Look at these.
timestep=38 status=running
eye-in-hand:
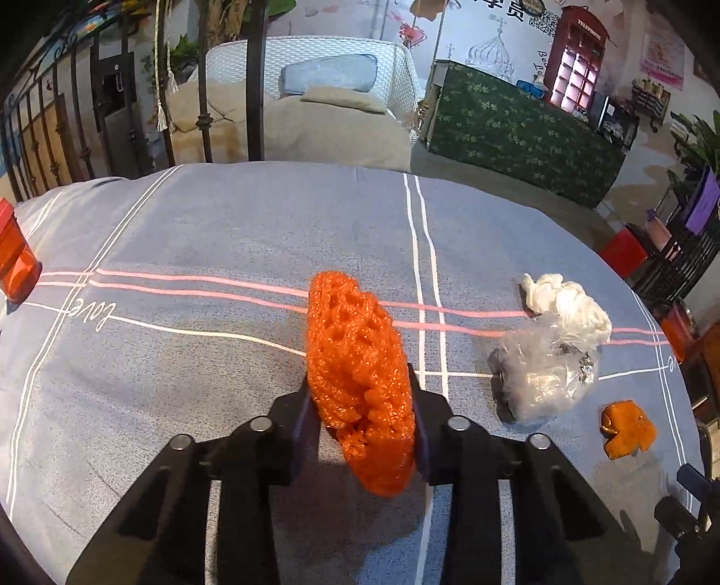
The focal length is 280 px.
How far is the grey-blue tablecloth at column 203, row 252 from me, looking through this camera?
7.0 inches
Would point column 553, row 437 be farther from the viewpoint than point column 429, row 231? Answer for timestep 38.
No
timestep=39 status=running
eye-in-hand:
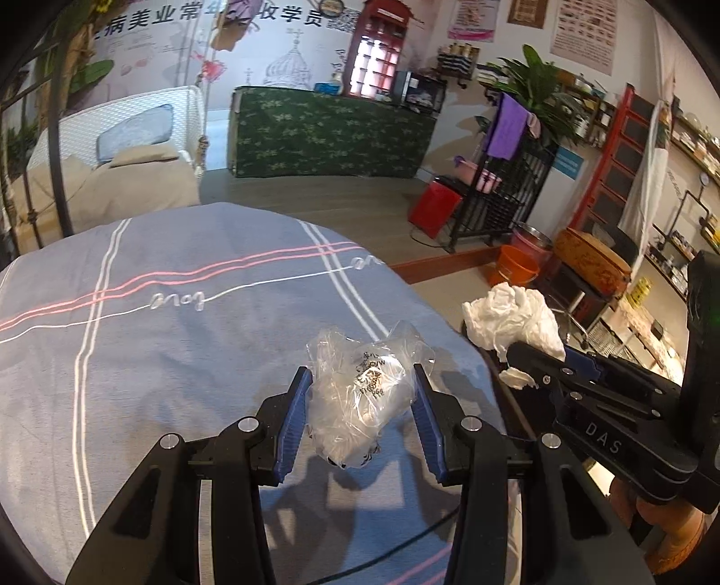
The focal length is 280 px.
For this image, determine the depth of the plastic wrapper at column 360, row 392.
4.4 inches
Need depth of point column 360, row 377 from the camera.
4.6 inches
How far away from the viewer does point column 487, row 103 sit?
69.8 inches
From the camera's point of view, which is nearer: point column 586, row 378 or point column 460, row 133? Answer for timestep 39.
Point column 586, row 378
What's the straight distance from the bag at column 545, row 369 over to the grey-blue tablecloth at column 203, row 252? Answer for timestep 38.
9.1 inches
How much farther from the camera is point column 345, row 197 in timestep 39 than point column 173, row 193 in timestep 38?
61.7 inches
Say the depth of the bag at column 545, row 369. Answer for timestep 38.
4.7 inches
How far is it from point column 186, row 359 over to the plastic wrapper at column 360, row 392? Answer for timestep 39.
6.7 inches
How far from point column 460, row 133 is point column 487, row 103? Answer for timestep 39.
16.7 inches
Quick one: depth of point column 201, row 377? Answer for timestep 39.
7.4 inches
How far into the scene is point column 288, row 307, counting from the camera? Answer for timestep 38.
6.2 inches
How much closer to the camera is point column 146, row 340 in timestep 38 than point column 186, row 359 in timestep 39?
2.8 inches
